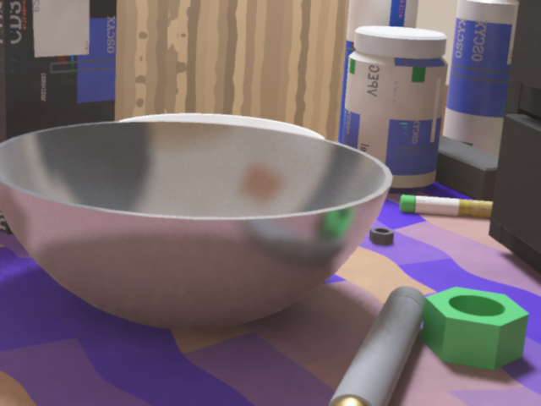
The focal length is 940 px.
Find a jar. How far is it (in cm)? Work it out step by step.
Pixel: (397, 101)
Endpoints: (344, 106), (441, 114)
Size in the image = √((441 - 344)² + (114 - 106)²) = 97 px
Real size ≈ 6.8 cm
Depth = focal length × real size / size in the image = 940 × 6.8 / 97 = 65.9 cm
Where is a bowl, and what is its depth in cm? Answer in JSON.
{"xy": [194, 182], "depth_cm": 52.1}
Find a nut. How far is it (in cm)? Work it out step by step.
Pixel: (474, 331)
Endpoints: (424, 320), (525, 336)
Size in the image = √((525 - 424)² + (336 - 320)²) = 102 px
Real size ≈ 4.3 cm
Depth = focal length × real size / size in the image = 940 × 4.3 / 102 = 39.6 cm
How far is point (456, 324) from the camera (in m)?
0.397
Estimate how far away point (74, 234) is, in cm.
36.4
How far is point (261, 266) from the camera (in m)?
0.370
